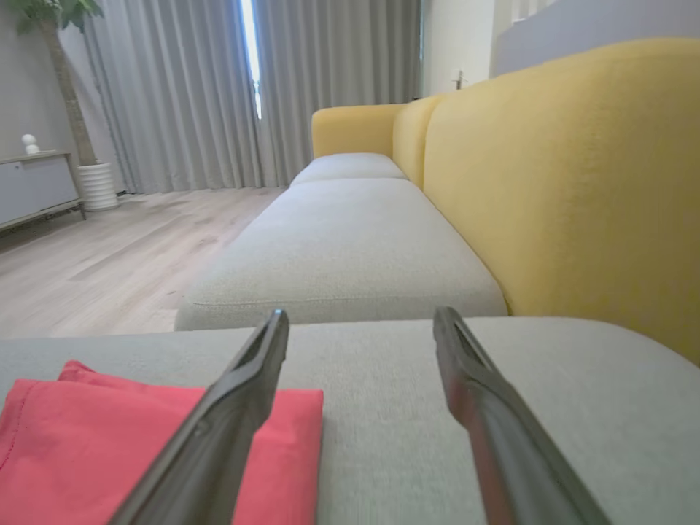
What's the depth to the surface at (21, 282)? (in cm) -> 158.8 centimetres.
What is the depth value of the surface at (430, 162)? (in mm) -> 1353 millimetres.
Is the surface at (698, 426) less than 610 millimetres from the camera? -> Yes.
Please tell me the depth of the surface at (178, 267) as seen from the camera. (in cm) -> 165.5 centimetres.
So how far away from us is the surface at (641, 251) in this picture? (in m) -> 0.466 metres.
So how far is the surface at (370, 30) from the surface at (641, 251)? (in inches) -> 131.4 inches.
